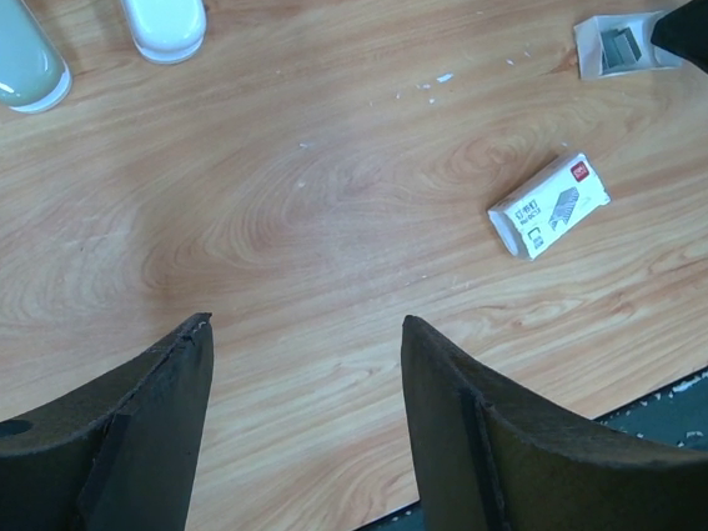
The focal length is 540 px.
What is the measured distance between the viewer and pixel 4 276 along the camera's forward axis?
8.57 inches

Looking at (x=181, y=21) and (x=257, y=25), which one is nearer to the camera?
(x=181, y=21)

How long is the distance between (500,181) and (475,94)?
47 mm

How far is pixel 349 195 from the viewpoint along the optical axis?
0.865ft

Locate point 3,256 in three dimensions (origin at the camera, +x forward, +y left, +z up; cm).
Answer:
(21.7, 14.9, 0.4)

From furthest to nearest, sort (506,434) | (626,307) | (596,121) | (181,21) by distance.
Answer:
(626,307)
(596,121)
(181,21)
(506,434)

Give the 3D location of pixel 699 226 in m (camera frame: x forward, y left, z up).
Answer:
(0.338, -0.207, 0.023)

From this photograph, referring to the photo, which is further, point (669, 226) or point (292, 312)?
point (669, 226)

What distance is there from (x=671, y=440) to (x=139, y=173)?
34.7 cm

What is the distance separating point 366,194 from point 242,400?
0.384 ft

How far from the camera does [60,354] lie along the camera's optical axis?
229mm

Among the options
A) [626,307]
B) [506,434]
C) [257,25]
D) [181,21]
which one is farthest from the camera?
[626,307]

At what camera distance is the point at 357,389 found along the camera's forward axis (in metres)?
0.28

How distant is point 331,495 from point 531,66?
0.25 meters

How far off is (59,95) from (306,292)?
0.14m

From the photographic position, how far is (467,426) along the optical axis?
9.0 centimetres

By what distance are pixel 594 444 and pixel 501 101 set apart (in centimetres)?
24.3

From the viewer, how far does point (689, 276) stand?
340 mm

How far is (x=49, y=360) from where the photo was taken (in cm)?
22.7

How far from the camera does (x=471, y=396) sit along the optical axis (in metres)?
0.09

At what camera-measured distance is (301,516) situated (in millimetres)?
276

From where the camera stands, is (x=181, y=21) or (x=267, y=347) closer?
(x=181, y=21)

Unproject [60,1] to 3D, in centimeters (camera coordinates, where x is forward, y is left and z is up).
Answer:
(21.3, 12.2, 11.0)
